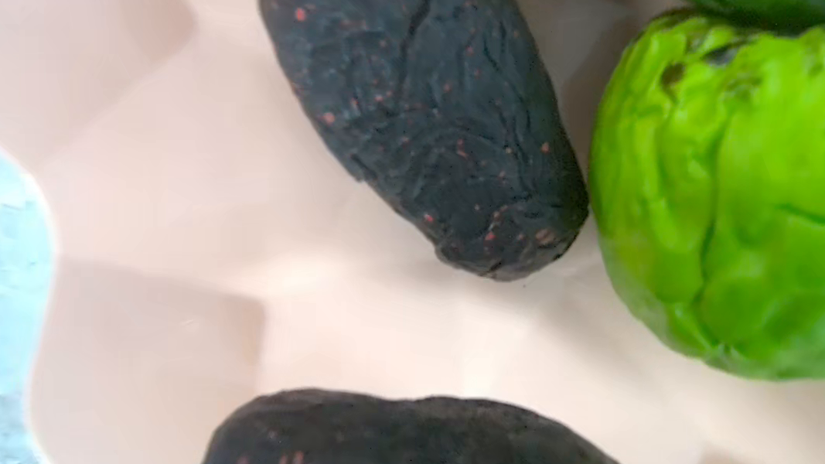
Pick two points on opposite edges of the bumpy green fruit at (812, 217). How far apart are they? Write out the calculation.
Actual size ≈ 5.5 cm
Edges: (811, 376), (815, 27)
Apparent size = √((815 - 811)² + (376 - 27)²) = 349 px
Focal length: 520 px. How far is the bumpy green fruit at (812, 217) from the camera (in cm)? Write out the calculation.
Depth = focal length × actual size / apparent size = 520 × 5.5 / 349 = 8.2 cm
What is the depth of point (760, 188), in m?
0.079
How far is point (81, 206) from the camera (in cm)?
12.0
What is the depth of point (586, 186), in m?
0.119
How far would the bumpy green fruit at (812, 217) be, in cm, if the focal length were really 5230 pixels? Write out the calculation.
Depth = focal length × actual size / apparent size = 5230 × 5.5 / 349 = 82.4 cm
